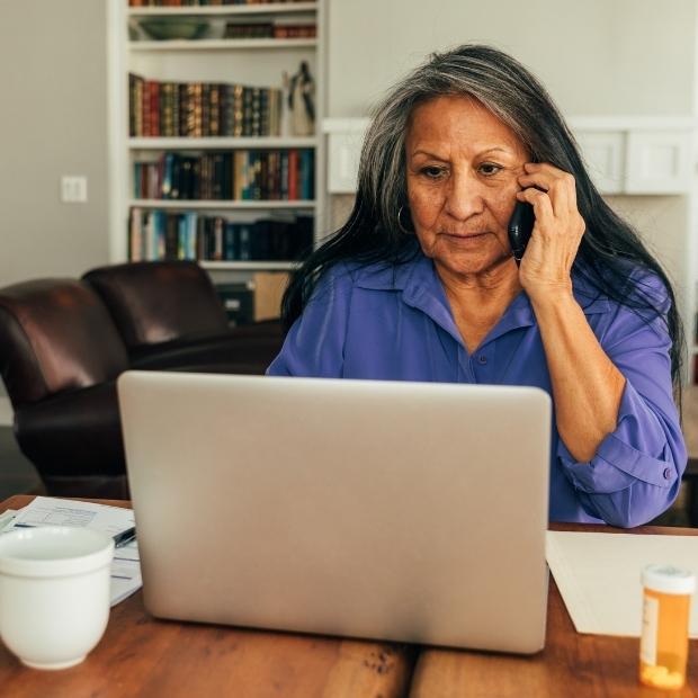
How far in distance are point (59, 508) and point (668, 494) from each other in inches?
30.8

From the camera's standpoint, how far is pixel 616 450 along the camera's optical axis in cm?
131

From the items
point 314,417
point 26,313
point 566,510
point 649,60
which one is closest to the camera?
point 314,417

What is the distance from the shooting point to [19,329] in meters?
3.06

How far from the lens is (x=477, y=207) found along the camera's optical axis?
155 centimetres

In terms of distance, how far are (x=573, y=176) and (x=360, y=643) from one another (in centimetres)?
87

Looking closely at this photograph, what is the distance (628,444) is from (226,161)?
4.44 meters

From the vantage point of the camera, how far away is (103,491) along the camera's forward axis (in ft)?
10.3

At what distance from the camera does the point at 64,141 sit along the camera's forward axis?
5.51 meters

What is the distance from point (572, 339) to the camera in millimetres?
1398

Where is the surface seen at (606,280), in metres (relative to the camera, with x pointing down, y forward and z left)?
(-0.10, 1.56, -0.38)

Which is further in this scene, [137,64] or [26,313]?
[137,64]

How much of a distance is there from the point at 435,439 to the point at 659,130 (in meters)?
4.45

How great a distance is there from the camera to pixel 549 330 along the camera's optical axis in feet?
4.66

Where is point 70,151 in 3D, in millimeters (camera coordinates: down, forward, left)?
(-1037, 5516, 1462)

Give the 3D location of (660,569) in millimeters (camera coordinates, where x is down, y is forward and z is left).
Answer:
(182, 871, -258)

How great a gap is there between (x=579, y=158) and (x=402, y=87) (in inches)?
11.4

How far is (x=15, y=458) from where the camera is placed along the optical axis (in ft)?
15.5

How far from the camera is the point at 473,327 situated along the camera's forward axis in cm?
164

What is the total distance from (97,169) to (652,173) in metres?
2.81

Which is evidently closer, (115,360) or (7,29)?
(115,360)

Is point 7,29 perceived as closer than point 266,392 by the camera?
No

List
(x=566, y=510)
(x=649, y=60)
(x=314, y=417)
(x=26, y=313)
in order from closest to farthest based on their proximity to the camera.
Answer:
(x=314, y=417) → (x=566, y=510) → (x=26, y=313) → (x=649, y=60)
